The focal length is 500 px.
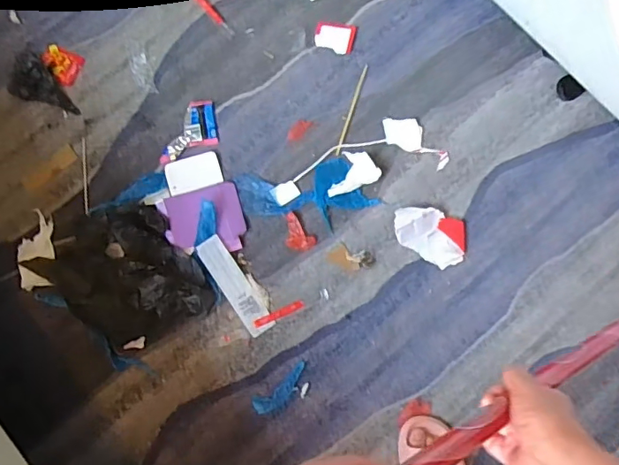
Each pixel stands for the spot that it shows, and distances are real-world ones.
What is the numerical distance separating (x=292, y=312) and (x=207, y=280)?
16.2cm

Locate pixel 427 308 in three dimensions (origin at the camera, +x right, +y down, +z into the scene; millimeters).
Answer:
(211, 137, 916)

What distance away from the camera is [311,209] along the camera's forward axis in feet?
3.041

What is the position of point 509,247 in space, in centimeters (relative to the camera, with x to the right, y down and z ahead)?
(35.8, 2.8, 93.1)

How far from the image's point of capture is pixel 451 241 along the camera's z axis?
924 millimetres

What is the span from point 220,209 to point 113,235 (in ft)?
0.639

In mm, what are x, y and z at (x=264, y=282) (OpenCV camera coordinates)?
(-82, 90, 904)

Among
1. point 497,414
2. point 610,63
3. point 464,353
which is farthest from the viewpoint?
point 464,353

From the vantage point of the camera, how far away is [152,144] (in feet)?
3.066

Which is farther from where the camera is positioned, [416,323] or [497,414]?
[416,323]

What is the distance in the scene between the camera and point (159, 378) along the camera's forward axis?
872 millimetres

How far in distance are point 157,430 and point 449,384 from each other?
1.686 feet

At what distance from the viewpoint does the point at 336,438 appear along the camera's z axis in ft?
2.834

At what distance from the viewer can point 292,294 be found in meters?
0.906

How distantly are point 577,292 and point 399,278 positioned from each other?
31.7cm

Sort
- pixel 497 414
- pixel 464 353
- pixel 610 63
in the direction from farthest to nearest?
pixel 464 353
pixel 610 63
pixel 497 414

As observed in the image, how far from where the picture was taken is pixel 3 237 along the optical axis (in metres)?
0.913

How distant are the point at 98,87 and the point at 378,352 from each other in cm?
73.1

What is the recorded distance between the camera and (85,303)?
0.859m

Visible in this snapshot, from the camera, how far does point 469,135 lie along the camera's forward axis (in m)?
0.964

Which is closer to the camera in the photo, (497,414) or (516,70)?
(497,414)

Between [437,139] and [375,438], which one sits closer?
[375,438]

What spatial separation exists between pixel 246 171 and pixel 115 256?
11.14 inches
